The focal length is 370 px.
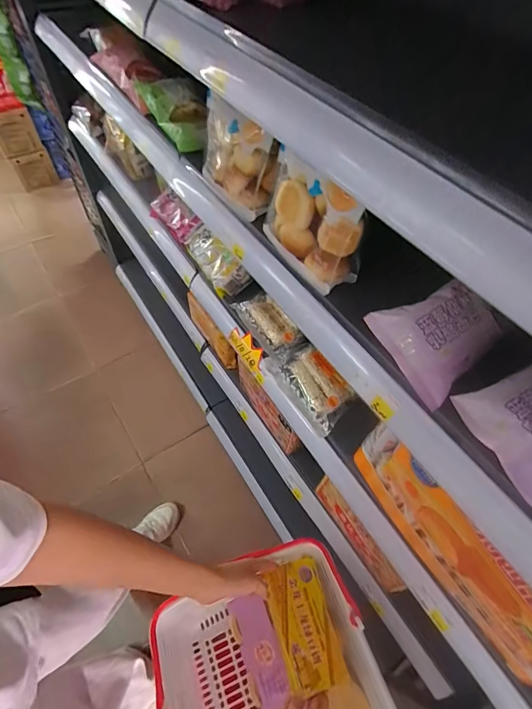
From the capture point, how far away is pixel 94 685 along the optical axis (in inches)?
30.82

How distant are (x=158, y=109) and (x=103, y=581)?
0.721 m

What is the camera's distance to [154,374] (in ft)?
4.984

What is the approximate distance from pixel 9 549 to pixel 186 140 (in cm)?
59.3

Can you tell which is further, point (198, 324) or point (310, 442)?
point (198, 324)

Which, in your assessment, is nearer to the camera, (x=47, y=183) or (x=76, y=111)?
(x=76, y=111)

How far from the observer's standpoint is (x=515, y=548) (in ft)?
1.196

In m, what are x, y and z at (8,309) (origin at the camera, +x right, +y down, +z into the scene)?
(-1.071, -0.188, 1.523)

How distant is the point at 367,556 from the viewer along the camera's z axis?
0.680m

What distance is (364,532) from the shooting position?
665mm

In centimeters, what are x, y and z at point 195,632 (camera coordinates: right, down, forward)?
(-13.4, 53.1, 69.8)

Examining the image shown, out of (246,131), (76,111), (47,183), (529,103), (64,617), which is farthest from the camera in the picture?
(47,183)

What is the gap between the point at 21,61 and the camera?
1044 millimetres

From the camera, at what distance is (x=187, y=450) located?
130.6 cm

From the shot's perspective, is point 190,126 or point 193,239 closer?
point 190,126

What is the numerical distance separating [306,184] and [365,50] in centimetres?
30.1

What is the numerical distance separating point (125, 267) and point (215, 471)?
90.0 cm

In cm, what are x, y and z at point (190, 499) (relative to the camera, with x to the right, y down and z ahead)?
(-25.6, 48.9, 123.6)

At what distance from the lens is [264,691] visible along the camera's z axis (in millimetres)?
561

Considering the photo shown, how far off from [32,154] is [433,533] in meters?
2.183

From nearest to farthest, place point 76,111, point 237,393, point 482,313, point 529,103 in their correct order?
point 482,313 < point 529,103 < point 237,393 < point 76,111

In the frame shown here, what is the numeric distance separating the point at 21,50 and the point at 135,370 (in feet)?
3.456

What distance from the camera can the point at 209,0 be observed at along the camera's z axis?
0.418 m
